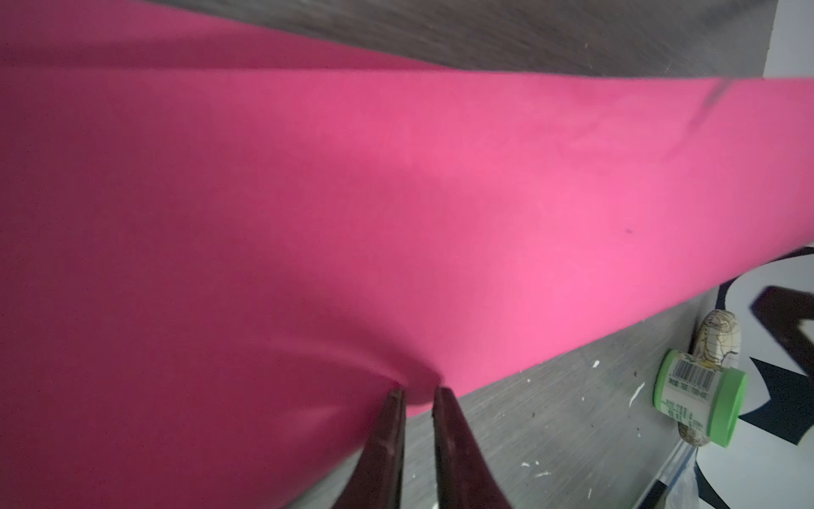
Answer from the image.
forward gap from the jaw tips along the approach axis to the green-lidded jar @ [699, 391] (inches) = 5
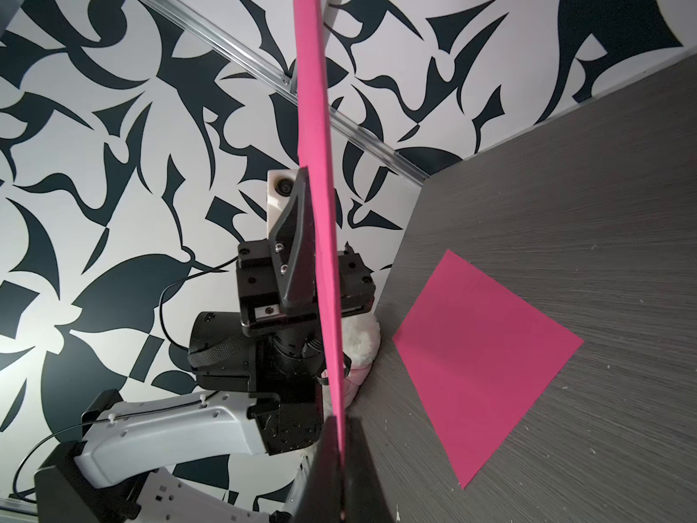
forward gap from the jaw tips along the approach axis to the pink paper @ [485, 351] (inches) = 10
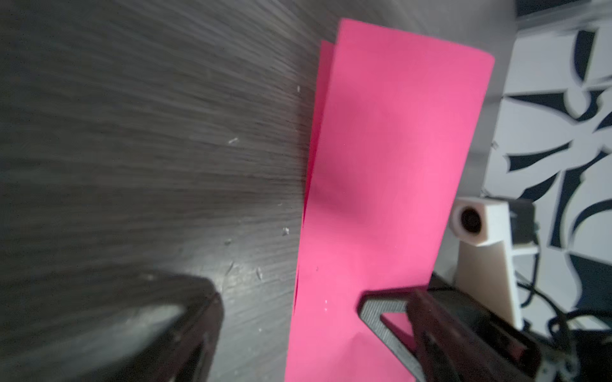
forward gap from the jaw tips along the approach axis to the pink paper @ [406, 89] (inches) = 2
